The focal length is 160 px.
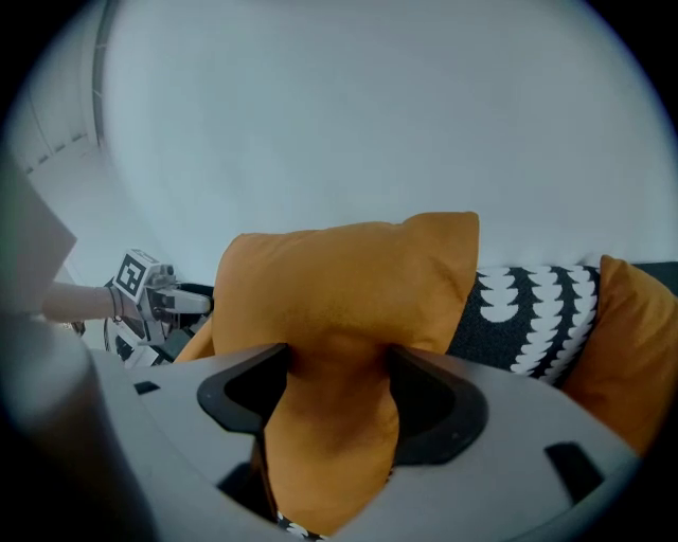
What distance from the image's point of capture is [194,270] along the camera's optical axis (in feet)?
2.44

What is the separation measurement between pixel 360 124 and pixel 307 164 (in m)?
0.10

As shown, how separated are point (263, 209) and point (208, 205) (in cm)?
23.9

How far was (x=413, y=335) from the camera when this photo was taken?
8.1 cm

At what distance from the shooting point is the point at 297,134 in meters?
0.21

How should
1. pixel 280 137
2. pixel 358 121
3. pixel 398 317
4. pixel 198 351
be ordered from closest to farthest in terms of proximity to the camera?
pixel 398 317
pixel 358 121
pixel 280 137
pixel 198 351

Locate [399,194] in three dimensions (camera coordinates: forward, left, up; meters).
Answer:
(0.205, -0.085, 0.105)

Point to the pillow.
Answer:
[340, 285]

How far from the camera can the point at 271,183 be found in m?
0.27

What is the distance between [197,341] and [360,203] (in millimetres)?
721

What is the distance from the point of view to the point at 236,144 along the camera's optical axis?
0.800 feet

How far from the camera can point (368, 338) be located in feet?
0.28

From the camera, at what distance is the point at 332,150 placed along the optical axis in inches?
8.04

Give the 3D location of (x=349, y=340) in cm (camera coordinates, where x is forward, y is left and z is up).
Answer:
(8.5, -0.5, -4.0)

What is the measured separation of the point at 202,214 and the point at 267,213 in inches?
11.96

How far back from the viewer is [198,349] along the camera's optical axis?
0.44 m

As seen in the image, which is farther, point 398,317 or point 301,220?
point 301,220

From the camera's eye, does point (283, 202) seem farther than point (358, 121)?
Yes
